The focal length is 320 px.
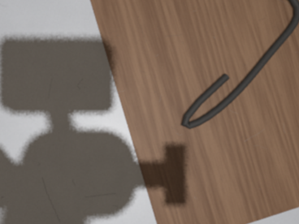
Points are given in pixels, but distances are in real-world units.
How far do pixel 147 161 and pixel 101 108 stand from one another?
0.190ft

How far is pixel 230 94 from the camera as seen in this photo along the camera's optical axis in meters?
0.274

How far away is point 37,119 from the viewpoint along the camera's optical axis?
25.1cm

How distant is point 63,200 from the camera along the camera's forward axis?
253 millimetres

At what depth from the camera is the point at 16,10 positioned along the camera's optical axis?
9.89 inches

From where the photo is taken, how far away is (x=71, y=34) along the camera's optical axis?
10.16 inches

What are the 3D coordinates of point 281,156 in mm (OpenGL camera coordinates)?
(110, -38, -284)

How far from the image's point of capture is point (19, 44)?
251mm

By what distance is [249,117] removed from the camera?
0.280 m

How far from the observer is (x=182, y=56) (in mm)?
272

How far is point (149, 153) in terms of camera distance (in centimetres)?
26.5

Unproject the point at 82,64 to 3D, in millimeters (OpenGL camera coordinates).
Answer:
(-55, 39, -259)

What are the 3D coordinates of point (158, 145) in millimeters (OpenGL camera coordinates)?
(7, -28, -266)
